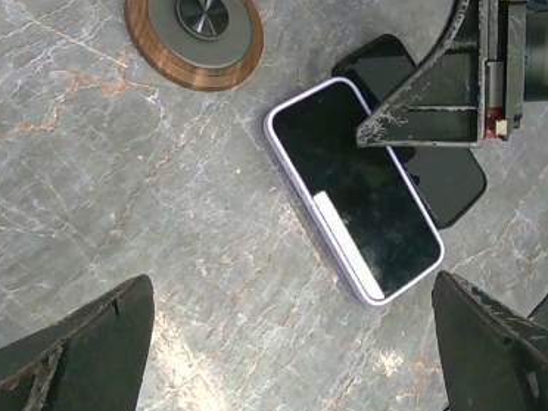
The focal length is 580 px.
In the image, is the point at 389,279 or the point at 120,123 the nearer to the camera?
the point at 120,123

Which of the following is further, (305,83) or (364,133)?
(305,83)

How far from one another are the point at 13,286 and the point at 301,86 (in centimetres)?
22.9

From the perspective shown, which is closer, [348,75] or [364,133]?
[364,133]

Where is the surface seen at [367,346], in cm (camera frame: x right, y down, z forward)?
(6.3, 9.5, 38.6)

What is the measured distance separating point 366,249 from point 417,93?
10.9 cm

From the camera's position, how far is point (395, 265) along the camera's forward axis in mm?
399

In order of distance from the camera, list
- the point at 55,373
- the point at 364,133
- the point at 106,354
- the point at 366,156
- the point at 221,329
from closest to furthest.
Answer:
the point at 55,373 < the point at 106,354 < the point at 221,329 < the point at 364,133 < the point at 366,156

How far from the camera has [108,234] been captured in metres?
0.323

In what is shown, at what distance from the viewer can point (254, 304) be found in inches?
13.97

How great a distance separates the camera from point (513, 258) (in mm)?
477

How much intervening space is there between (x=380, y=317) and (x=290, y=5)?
9.26 inches

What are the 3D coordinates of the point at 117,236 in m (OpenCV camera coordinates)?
(-0.087, 0.017, 0.325)

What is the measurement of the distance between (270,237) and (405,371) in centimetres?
13.6

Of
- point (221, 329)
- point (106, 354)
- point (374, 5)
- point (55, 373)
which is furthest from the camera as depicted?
point (374, 5)

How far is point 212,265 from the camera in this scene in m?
0.348

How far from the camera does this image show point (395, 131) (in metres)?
0.370

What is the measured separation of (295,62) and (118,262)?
0.630 ft

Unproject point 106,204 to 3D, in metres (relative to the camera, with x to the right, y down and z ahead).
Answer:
(-0.093, -0.001, 0.327)

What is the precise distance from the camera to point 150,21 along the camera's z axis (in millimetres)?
357

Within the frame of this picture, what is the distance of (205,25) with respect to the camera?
0.371 metres

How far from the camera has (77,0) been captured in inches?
13.68

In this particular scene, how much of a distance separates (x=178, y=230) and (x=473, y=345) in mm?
250
